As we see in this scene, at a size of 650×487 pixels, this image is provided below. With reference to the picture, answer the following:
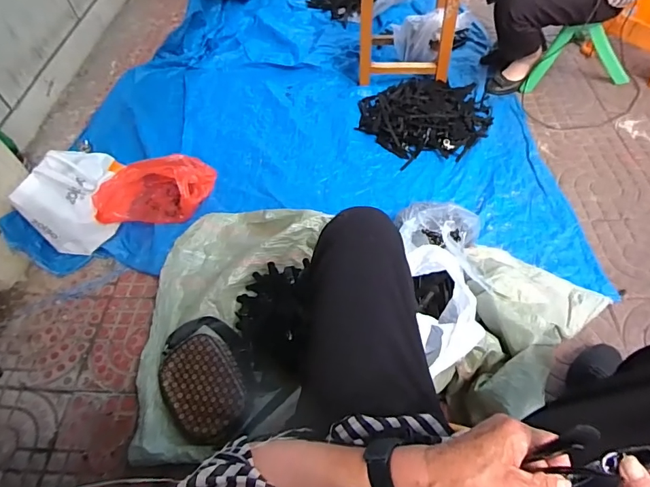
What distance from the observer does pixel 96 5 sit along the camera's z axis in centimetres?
178.4

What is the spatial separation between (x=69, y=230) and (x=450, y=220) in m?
0.987

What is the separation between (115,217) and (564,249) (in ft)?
3.968

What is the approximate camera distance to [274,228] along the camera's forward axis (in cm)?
114.7

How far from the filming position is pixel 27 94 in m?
1.454

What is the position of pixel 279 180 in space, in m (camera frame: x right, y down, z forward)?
(-0.140, -0.195, 1.320)

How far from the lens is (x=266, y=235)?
3.762 feet

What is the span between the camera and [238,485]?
14.29 inches

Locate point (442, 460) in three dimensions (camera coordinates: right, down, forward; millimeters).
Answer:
(97, 180, 354)

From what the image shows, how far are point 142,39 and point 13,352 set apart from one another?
140.4 cm

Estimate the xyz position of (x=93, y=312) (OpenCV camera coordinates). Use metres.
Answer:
(-0.589, 0.176, 1.084)

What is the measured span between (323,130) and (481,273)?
2.503 feet

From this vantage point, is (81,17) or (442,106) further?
(81,17)

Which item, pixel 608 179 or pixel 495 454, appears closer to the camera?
pixel 495 454

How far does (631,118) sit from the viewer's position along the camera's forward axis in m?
1.378

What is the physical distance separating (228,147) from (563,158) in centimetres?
105.1

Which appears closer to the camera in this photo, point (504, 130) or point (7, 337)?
point (7, 337)

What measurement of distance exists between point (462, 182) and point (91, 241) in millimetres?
1064

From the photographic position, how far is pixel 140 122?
1492 mm

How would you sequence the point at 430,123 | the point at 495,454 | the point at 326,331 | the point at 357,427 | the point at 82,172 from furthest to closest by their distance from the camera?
the point at 430,123, the point at 82,172, the point at 326,331, the point at 357,427, the point at 495,454

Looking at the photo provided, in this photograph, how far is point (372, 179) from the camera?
4.296 ft

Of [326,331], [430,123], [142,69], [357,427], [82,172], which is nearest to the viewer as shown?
[357,427]

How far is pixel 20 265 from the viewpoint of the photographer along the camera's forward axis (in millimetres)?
1129
